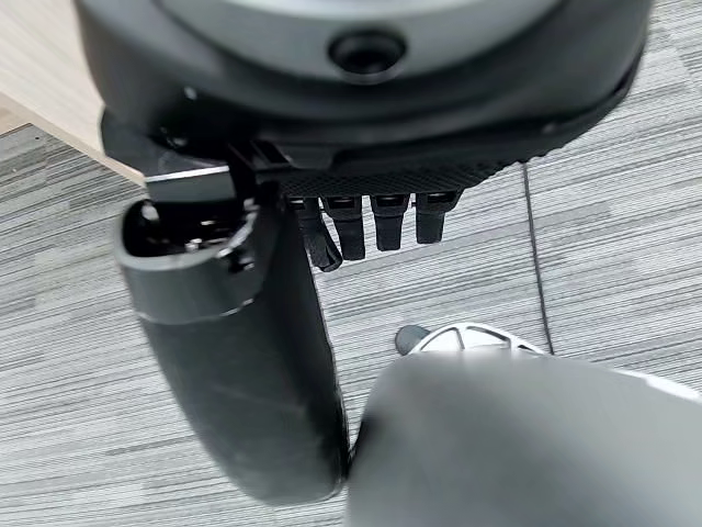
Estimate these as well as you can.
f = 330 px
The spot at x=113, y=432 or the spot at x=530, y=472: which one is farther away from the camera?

The spot at x=113, y=432 is further.

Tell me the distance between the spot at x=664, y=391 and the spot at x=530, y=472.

Straight line: 5.9 centimetres.

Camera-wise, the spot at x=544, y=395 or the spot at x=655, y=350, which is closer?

Closer: the spot at x=544, y=395

